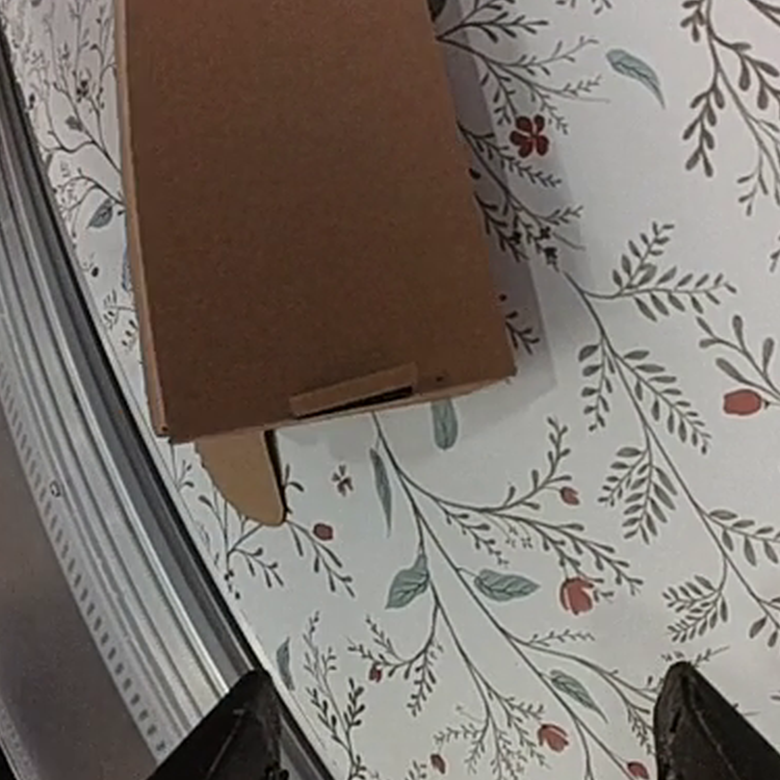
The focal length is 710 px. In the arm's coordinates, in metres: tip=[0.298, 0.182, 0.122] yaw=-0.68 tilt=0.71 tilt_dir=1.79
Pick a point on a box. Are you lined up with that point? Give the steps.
Box: pixel (315, 279)
Where the gripper would land if lowered vertically: (693, 514)
Gap right in the picture ≈ -0.075 m
Gap up in the picture ≈ 0.067 m
Picture right, in the arm's axes = (cos(yaw), sin(yaw)) = (cos(-0.68), sin(-0.68)) = (0.778, -0.629)
Picture up, in the arm's axes = (-sin(yaw), cos(yaw)) = (0.629, 0.778)
Move = gap right × picture right + gap up × picture up = -0.075 × (0.778, -0.629) + 0.067 × (0.629, 0.778) = (-0.016, 0.099) m
New position = tip + move = (0.298, 0.182) + (-0.016, 0.099) = (0.282, 0.281) m
Length of the move = √((-0.016)² + 0.099²) = 0.100 m
Lined up (within 0.02 m)? 0.100 ≥ 0.02, so no
